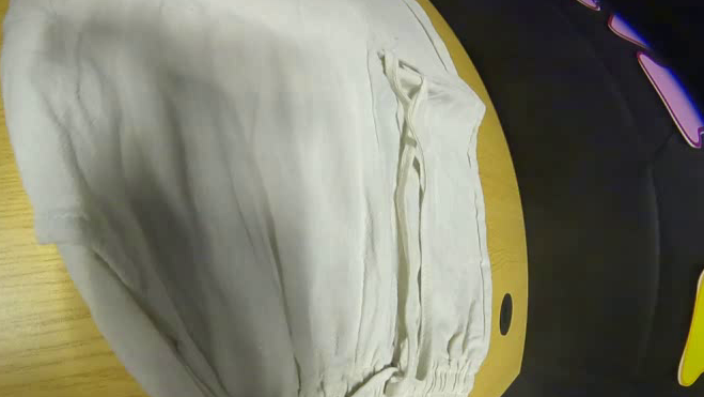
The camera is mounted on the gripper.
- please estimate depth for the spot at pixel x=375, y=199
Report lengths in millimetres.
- 191 millimetres.
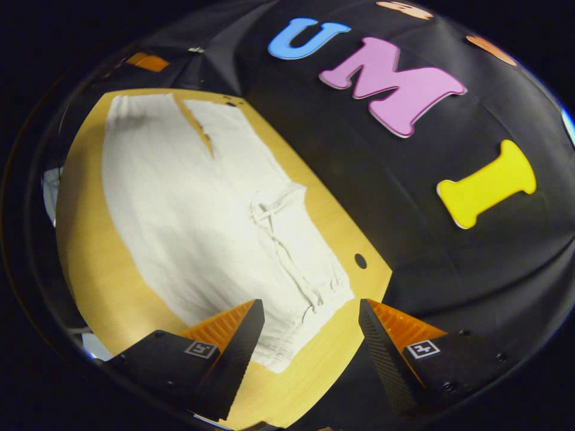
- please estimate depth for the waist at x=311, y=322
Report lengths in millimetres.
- 288 millimetres.
